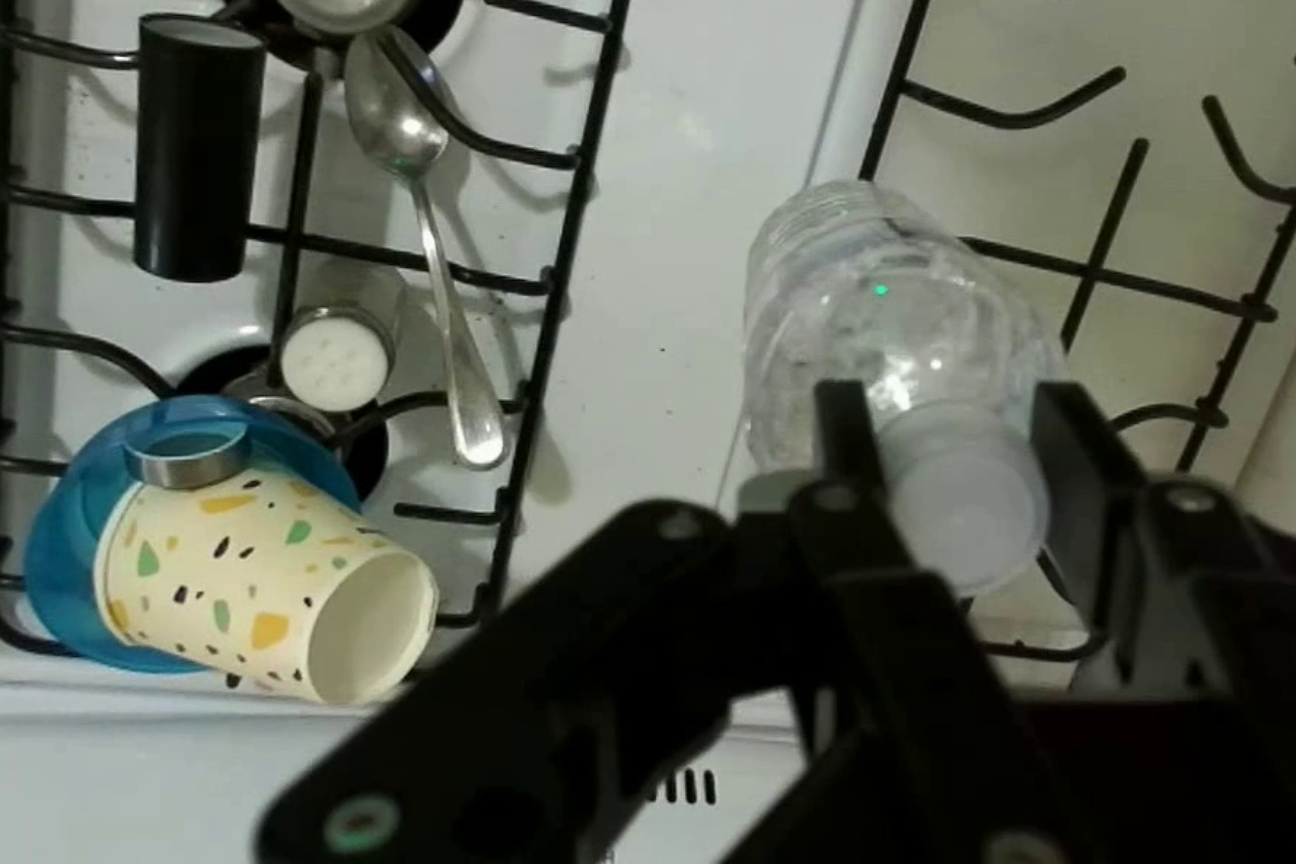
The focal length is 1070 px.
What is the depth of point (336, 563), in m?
0.39
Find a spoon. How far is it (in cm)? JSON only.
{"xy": [451, 316], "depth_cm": 46.2}
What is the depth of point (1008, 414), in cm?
17.8
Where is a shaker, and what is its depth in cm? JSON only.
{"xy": [337, 363], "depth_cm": 42.5}
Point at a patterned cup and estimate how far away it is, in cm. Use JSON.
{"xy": [233, 582], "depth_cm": 38.9}
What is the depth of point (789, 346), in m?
0.21
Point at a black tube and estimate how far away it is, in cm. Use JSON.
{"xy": [196, 150], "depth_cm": 38.8}
